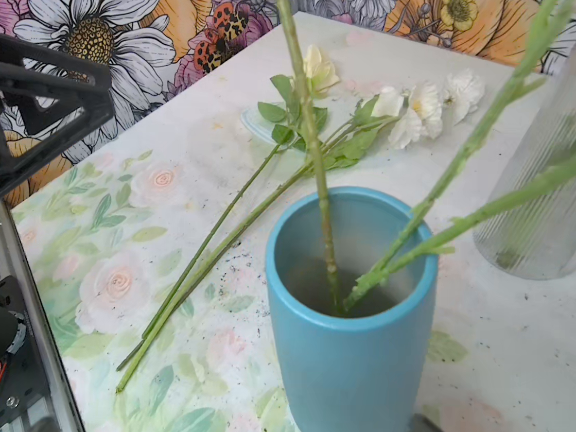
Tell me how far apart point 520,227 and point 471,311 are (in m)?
0.082

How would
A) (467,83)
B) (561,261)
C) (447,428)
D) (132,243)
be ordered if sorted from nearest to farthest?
(447,428) < (561,261) < (132,243) < (467,83)

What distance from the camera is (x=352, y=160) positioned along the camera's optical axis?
0.491m

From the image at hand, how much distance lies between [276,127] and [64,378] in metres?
0.436

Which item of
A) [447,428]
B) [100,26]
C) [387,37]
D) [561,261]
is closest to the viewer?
[447,428]

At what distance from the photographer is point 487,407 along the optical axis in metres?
0.305

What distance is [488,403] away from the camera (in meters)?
0.307

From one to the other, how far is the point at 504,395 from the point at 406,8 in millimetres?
595

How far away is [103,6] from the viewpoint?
564 millimetres

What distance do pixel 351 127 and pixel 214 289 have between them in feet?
0.872

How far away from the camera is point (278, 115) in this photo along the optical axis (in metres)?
0.571

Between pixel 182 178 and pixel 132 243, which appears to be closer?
pixel 132 243

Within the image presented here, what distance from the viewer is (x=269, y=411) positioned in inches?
12.38

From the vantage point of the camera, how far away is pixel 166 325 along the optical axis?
378 millimetres

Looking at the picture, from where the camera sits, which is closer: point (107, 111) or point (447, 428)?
point (107, 111)

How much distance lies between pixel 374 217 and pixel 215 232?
310 millimetres

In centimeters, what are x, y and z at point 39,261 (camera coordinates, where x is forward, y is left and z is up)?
(46.1, 37.3, -6.3)

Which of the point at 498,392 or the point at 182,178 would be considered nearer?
the point at 498,392

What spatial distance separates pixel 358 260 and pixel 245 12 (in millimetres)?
728

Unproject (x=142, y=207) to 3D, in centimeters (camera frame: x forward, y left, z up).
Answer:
(49.9, 22.4, 1.1)

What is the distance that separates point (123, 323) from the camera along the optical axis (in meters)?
0.386

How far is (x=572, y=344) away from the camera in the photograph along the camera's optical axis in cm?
33.0

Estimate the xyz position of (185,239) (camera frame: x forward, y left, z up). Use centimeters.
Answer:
(45.2, 14.1, -3.1)
